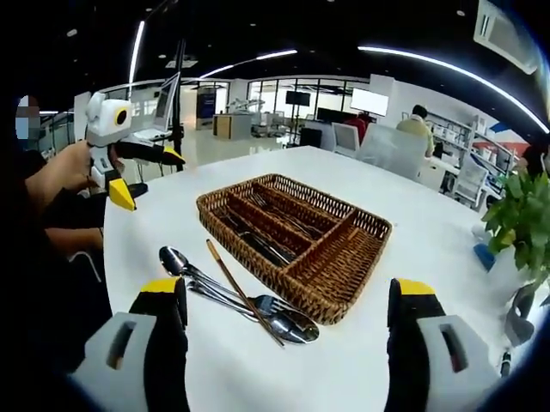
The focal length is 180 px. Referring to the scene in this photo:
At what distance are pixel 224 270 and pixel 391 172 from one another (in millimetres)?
1006

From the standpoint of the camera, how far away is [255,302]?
217 mm

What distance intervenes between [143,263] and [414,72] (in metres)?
5.367

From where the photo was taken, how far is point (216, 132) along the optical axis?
479.4 centimetres

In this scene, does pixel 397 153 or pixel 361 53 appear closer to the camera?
pixel 397 153

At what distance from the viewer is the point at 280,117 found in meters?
5.261

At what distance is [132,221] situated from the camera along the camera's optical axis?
0.331 metres

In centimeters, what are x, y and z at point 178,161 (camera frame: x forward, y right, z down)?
(28.2, -19.2, -7.0)

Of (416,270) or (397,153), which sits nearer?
(416,270)

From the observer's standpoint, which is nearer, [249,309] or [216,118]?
[249,309]

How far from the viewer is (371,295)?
24.6 cm

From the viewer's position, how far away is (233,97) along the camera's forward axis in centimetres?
538.7

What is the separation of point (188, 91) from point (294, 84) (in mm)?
3499

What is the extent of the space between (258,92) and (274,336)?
21.638ft

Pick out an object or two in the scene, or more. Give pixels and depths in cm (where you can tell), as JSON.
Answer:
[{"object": "basket", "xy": [365, 221], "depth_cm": 38.2}, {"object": "plant", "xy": [520, 223]}]

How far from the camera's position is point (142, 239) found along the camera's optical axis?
0.289 meters

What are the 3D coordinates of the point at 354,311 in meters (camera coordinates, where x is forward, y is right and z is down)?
(0.221, 0.104, 0.166)

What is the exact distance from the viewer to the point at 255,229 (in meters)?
0.363
